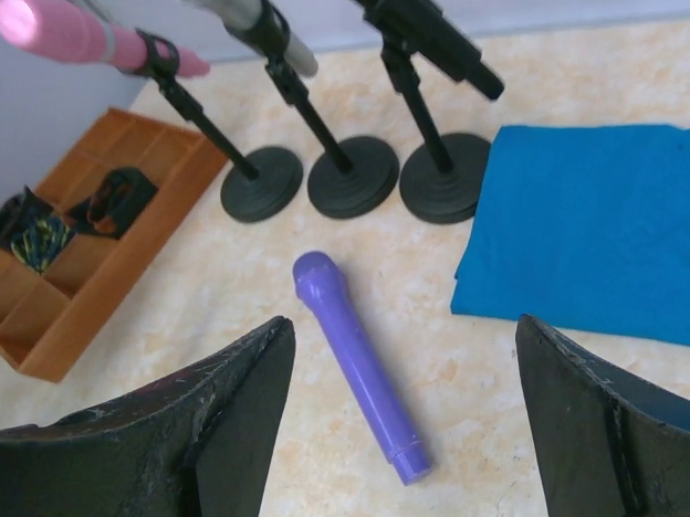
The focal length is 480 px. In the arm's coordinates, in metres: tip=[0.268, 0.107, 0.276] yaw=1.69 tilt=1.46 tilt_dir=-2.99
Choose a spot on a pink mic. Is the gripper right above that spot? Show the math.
Pink mic: pixel (58, 32)
Spot straight below the gripper: (522, 467)
Gap right in the image ≈ -0.257 m
Gap up in the image ≈ 0.256 m
Image right, in the arm's axes = (cos(yaw), sin(yaw)) = (cos(1.69), sin(1.69)) = (-0.119, 0.993)
Image up, in the arm's axes = (-sin(yaw), cos(yaw)) = (-0.993, -0.119)
Move = gap right · image right + gap up · image up = -0.257 · (-0.119, 0.993) + 0.256 · (-0.993, -0.119) = (-0.224, -0.286) m
Goal = tip + move = (0.268, 0.107) + (-0.224, -0.286) = (0.044, -0.179) m
Distance to move = √((-0.224)² + (-0.286)²) = 0.363 m
Lined up (within 0.02 m)? 0.363 ≥ 0.02, so no
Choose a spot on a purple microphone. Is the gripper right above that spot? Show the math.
Purple microphone: pixel (319, 276)
Spot straight below the gripper: (522, 467)
Gap right in the image ≈ -0.161 m
Gap up in the image ≈ 0.168 m
Image right, in the arm's axes = (cos(yaw), sin(yaw)) = (cos(1.69), sin(1.69)) = (-0.119, 0.993)
Image up, in the arm's axes = (-sin(yaw), cos(yaw)) = (-0.993, -0.119)
Move = gap right · image right + gap up · image up = -0.161 · (-0.119, 0.993) + 0.168 · (-0.993, -0.119) = (-0.148, -0.180) m
Goal = tip + move = (0.268, 0.107) + (-0.148, -0.180) = (0.120, -0.073) m
Distance to move = √((-0.148)² + (-0.180)²) = 0.233 m
Lined up (within 0.02 m)? 0.233 ≥ 0.02, so no
